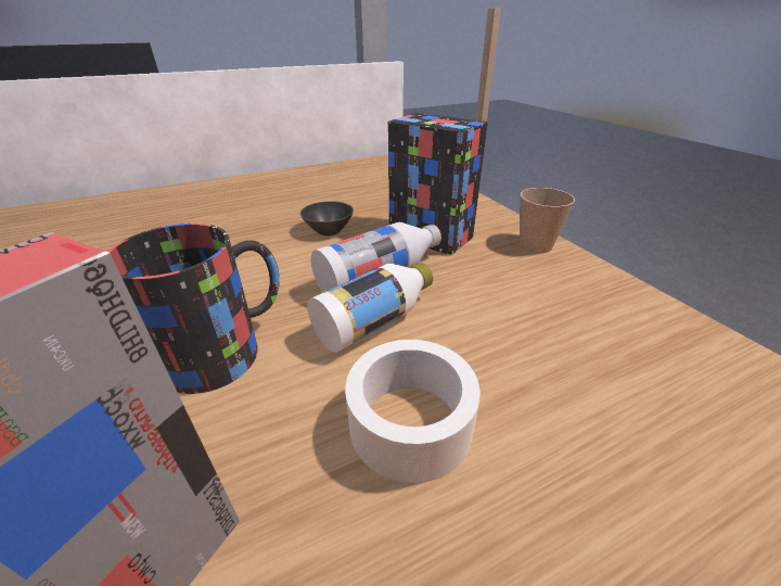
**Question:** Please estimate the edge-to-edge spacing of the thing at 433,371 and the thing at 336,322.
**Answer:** 4.4 cm.

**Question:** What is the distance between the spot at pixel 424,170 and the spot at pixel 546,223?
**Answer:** 17.8 cm.

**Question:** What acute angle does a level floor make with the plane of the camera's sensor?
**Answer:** 55°.

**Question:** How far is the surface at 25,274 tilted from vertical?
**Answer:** 90°.

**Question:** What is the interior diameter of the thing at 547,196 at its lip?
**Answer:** 6.8 cm.

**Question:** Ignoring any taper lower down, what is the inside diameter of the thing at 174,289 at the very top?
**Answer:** 8.8 cm.

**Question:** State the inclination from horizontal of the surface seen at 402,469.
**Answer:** 90°.

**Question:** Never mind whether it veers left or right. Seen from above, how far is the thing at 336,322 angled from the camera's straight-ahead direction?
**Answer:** 49°.

